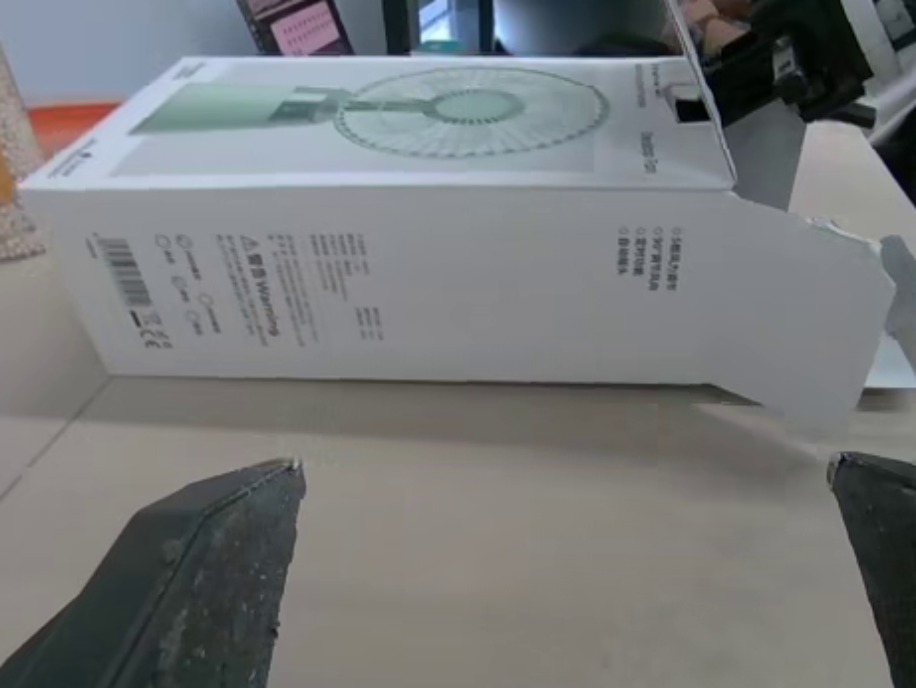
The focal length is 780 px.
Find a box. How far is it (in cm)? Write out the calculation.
Position in the image: (434, 219)
Opposite edges: (20, 189), (867, 245)
Span in the image = sqrt((867 - 20)^2 + (245 - 189)^2) = 849 px
Physical span: about 28.1 cm
Distance from the camera = focal length * physical span / span in the image = 780 * 28.1 / 849 = 25.8 cm
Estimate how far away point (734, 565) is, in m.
0.237
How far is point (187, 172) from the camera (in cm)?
26.9
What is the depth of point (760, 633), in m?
0.217
